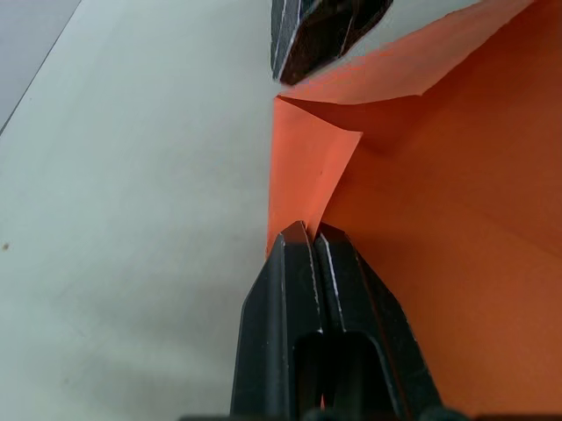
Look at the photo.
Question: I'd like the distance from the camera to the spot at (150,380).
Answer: 0.106 m.

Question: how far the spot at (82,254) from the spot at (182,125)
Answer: 0.066 m.

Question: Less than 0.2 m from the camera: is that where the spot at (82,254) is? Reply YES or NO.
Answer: YES.

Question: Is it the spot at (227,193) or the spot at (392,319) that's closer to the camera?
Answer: The spot at (392,319).

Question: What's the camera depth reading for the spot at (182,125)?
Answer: 0.147 m.

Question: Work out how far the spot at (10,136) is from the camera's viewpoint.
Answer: 0.194 m.

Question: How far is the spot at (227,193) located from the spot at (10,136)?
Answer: 0.156 m.

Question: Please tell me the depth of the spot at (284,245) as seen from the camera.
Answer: 0.073 m.

